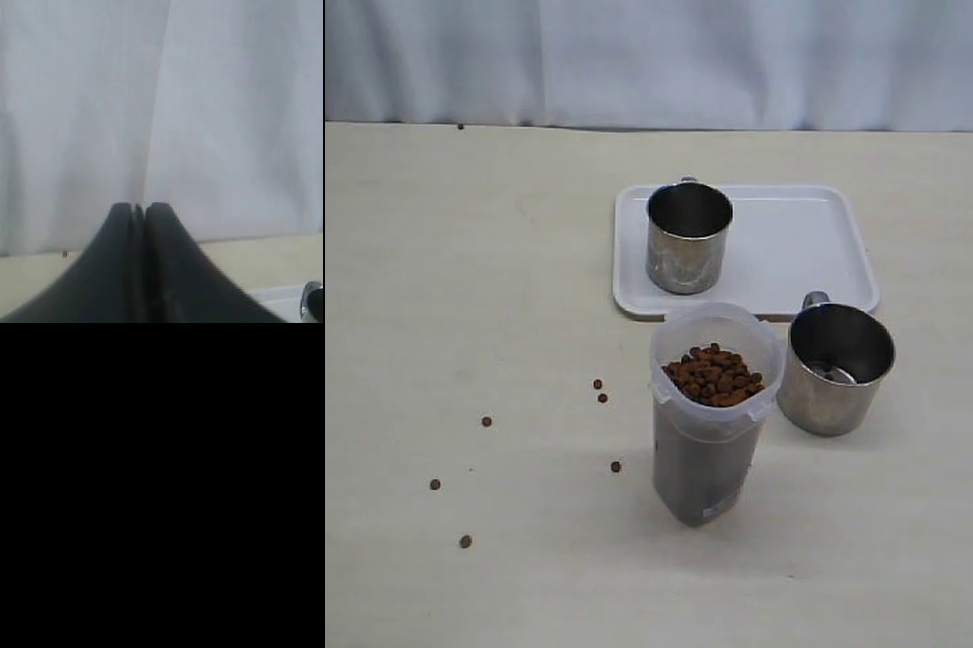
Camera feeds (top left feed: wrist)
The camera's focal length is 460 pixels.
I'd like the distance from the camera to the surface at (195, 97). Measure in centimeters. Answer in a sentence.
The camera sees the surface at (195, 97) at a depth of 62.6 cm.
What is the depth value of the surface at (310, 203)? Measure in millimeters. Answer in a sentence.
The camera sees the surface at (310, 203) at a depth of 755 mm.
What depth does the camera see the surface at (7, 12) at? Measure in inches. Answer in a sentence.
In camera coordinates, the surface at (7, 12) has a depth of 20.4 in.
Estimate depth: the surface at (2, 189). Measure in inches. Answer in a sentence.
Seen from the camera, the surface at (2, 189) lies at a depth of 24.2 in.
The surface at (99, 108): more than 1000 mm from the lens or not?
Nope
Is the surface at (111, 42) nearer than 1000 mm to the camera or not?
Yep
